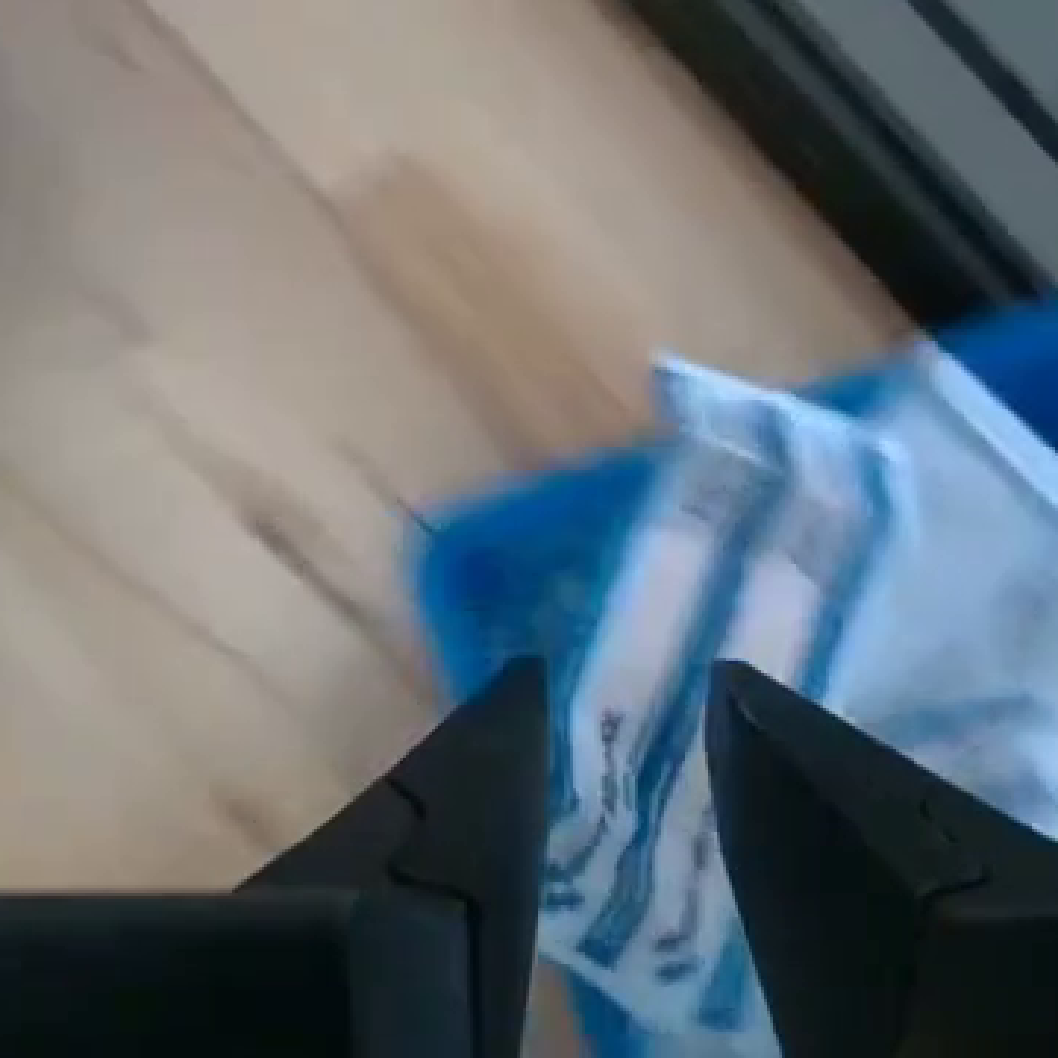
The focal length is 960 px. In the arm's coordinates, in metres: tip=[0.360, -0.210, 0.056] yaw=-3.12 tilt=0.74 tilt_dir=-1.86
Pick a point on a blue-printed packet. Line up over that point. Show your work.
Blue-printed packet: pixel (659, 733)
Spot straight below the gripper: (584, 716)
Error right in the picture: about 0.011 m
Error up in the picture: about -0.001 m
Picture right, in the arm's axes = (cos(yaw), sin(yaw)) = (cos(-3.12), sin(-3.12)) = (-1.000, -0.022)
Picture up, in the arm's axes = (-sin(yaw), cos(yaw)) = (0.022, -1.000)
Move = error right * picture right + error up * picture up = 0.011 * (-1.000, -0.022) + (-0.001) * (0.022, -1.000) = (-0.011, 0.001) m
Goal = tip + move = (0.360, -0.210) + (-0.011, 0.001) = (0.349, -0.209) m
Length of the move = sqrt((-0.011)^2 + 0.001^2) = 0.011 m
Lined up already (within 0.02 m)? 0.011 < 0.02, so yes
